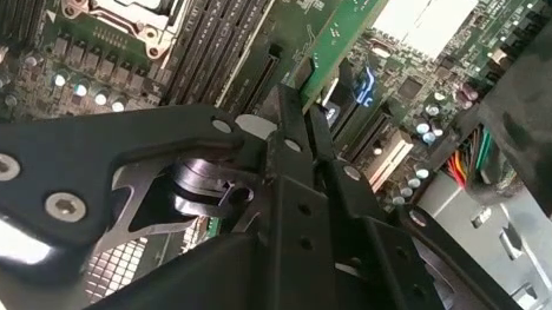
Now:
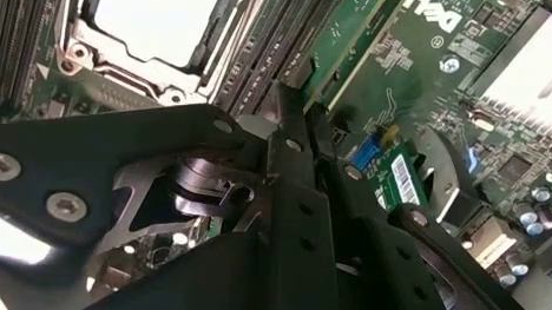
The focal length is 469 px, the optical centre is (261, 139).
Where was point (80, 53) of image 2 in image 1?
[79, 0]
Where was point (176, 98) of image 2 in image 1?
[150, 34]
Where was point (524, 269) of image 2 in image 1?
[425, 173]
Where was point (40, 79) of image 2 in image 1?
[49, 22]
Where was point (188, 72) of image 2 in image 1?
[159, 13]
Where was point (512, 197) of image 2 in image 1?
[411, 113]
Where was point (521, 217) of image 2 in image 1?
[418, 127]
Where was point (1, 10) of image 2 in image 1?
out of view
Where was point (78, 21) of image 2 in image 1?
out of view
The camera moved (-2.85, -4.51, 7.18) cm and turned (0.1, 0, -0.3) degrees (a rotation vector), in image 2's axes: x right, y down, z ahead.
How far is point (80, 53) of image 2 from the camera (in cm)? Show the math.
Match in image 1: (79, 0)
Lens distortion: small
With the camera's turn undone = (79, 0) rotated by (-0.1, 0, 0.3) degrees = (80, 0)
Parallax in y = 0 − 53 = -53 px
Pixels from centre = 0 − 139 = -139 px
Depth = (focal length × move down − pixels from centre × move ahead) / parallax = (469 × (-4.51) − (-139) × 7.18) / (-53) = (-2115.19 − (-998.02)) / (-53) = -1117.17 / (-53) = 21.1 cm
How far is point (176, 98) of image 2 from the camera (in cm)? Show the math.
Match in image 1: (150, 34)
Lens distortion: small
With the camera's turn undone = (150, 34) rotated by (-0.1, 0, 0.3) degrees = (151, 34)
Parallax in y = 34 − 98 = -64 px
Pixels from centre = 34 − 139 = -105 px
Depth = (focal length × move down − pixels from centre × move ahead) / parallax = (469 × (-4.51) − (-105) × 7.18) / (-64) = (-2115.19 − (-753.9)) / (-64) = -1361.29 / (-64) = 21.3 cm
